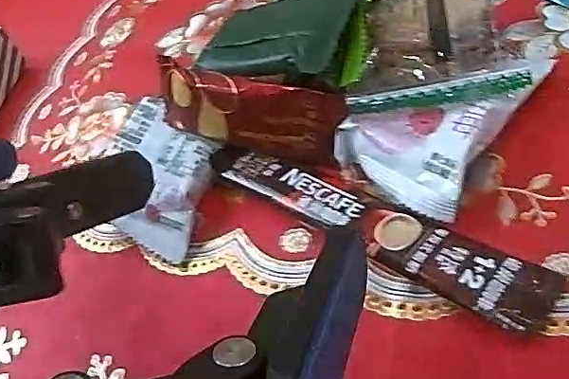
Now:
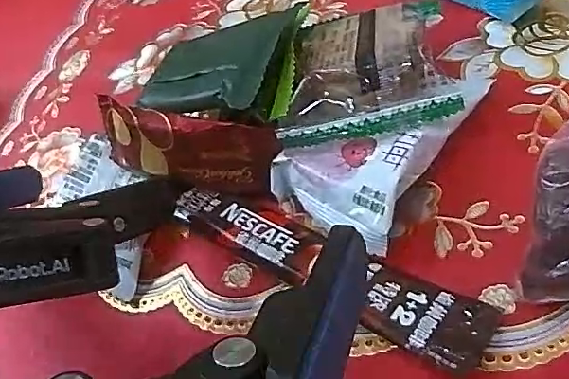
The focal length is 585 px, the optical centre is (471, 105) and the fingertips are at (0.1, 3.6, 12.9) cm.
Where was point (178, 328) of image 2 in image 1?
[228, 292]
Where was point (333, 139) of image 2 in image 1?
[402, 108]
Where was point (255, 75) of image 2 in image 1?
[327, 41]
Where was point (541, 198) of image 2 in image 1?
out of view
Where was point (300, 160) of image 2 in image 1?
[368, 127]
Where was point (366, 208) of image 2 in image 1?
[436, 174]
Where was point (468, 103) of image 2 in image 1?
[534, 79]
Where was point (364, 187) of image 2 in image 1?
[434, 153]
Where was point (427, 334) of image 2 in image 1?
[495, 297]
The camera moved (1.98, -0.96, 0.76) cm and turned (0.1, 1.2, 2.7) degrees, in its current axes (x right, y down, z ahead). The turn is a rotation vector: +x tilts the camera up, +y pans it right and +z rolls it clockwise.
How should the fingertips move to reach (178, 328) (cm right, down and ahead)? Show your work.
Same point in image 1: (228, 292)
Lens distortion: too large to triangulate
Estimated depth ≈ 18.8 cm
Right of the camera ≈ -11.0 cm
Down from the camera ≈ 8.4 cm
From the fingertips = (right, down, depth) − fingertips = (-11.0, 8.4, 18.8) − (0.1, 3.6, 12.9) = (-11.1, 4.8, 5.9) cm
Would closing now pinch that exact spot? no
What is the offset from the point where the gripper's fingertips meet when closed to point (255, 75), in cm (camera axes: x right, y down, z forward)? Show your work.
Same point in image 1: (327, 41)
Lens distortion: too large to triangulate
Estimated depth ≈ 19.6 cm
Right of the camera ≈ -7.6 cm
Down from the camera ≈ -1.1 cm
From the fingertips = (right, down, depth) − fingertips = (-7.6, -1.1, 19.6) − (0.1, 3.6, 12.9) = (-7.7, -4.7, 6.7) cm
Would closing now pinch that exact spot? no
